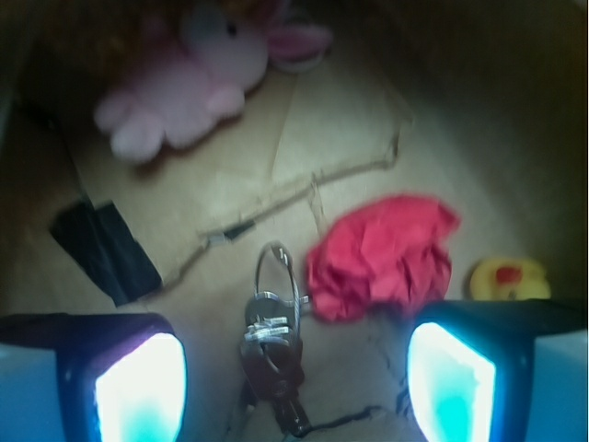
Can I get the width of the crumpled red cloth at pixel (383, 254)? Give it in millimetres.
about 36 mm

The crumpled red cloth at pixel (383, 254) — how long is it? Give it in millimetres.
about 54 mm

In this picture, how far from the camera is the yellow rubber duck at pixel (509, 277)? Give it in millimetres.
about 111 mm

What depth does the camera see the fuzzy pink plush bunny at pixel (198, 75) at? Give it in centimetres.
about 11.6 cm

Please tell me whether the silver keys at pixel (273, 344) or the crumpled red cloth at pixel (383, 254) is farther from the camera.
the silver keys

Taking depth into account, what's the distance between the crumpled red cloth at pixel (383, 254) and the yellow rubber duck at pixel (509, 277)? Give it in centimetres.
about 6.1 cm

